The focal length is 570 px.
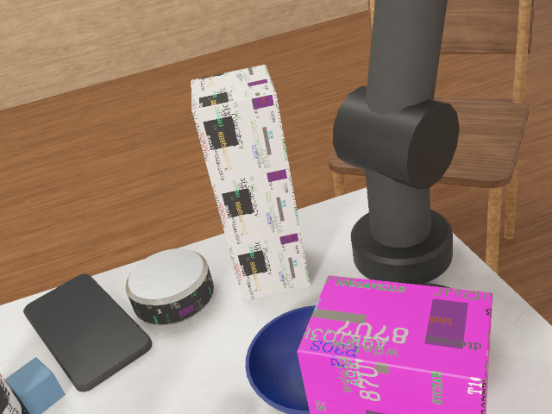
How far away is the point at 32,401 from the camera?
487 millimetres

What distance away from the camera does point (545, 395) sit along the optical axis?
1.420 feet

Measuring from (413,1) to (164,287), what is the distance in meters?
0.341

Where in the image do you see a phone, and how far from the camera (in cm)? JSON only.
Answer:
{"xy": [86, 331], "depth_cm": 56.5}

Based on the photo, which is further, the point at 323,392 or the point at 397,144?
the point at 397,144

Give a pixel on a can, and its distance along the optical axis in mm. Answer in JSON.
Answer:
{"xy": [170, 286], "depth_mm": 558}

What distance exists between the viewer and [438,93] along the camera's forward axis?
2739mm

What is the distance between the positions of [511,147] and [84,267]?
4.769ft

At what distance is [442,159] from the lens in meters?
0.504

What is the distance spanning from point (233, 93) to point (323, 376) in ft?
0.846

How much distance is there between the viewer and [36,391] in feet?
1.600

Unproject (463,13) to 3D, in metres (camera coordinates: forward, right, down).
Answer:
(1.479, 0.483, -0.499)

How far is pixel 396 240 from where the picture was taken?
1.790ft

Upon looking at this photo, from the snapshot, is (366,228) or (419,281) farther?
(366,228)

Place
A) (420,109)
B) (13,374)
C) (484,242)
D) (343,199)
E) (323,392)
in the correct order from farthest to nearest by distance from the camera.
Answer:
(484,242)
(343,199)
(13,374)
(420,109)
(323,392)

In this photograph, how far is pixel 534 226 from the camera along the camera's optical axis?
1.817 metres

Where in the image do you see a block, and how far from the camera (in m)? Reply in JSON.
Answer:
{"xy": [34, 386], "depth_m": 0.485}

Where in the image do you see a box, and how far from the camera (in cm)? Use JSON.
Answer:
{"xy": [251, 179], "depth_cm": 50.3}

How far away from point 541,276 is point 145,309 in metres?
1.396

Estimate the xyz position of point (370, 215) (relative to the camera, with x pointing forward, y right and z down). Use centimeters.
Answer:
(55.9, 9.2, 0.8)

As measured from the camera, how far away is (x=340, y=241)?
63.1 cm
